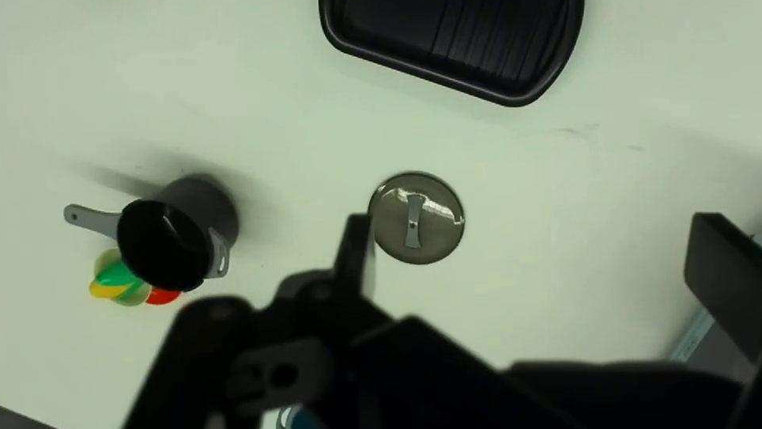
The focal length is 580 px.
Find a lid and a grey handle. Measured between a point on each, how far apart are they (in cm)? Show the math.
Lid: pixel (416, 210), depth ≈ 65.9 cm
Grey handle: pixel (97, 221), depth ≈ 66.4 cm
Gap across the image ≈ 36.6 cm
Depth gap = 66.4 − 65.9 = 0.5 cm
Distance = √(gap across the image² + depth gap²) = √(36.6² + 0.5²) = 36.6 cm
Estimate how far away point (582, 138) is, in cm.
60.2
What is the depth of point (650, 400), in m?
0.09
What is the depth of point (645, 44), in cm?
56.3
